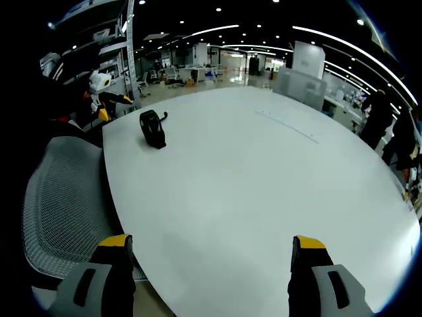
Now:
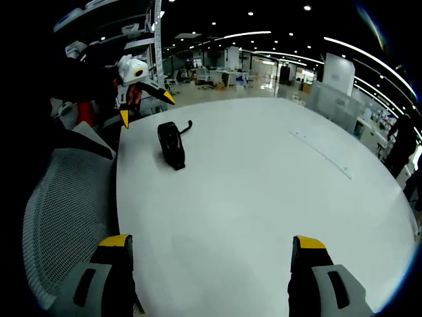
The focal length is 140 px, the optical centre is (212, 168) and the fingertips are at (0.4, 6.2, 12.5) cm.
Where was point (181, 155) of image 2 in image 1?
[162, 135]
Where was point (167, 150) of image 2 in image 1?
[149, 133]
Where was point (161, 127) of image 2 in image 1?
[143, 114]
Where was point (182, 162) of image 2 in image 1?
[163, 141]
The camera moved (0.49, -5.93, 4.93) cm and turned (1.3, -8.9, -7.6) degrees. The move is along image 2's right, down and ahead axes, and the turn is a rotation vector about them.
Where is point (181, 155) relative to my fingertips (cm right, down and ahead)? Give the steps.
Match in image 1: (162, 135)
Lens distortion: too large to triangulate
Depth ≈ 30.4 cm
Right of the camera = (x − centre x) × depth ÷ focal length = (181 − 212) × 30.4 ÷ 140 = -6.7 cm
Down from the camera = (y − centre y) × depth ÷ focal length = (155 − 168) × 30.4 ÷ 140 = -2.8 cm
Offset = (right, down, depth) − fingertips = (-6.7, -2.8, 30.4) − (0.4, 6.2, 12.5) = (-7.1, -9.0, 17.9) cm
Would the fingertips close on that exact spot? no
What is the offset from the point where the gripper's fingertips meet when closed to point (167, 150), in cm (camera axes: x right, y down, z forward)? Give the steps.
Match in image 1: (149, 133)
Lens distortion: too large to triangulate
Depth ≈ 29.6 cm
Right of the camera ≈ -9.8 cm
Down from the camera ≈ -3.8 cm
Offset = (right, down, depth) − fingertips = (-9.8, -3.8, 29.6) − (0.4, 6.2, 12.5) = (-10.2, -10.0, 17.1) cm
Would the fingertips close on that exact spot? no
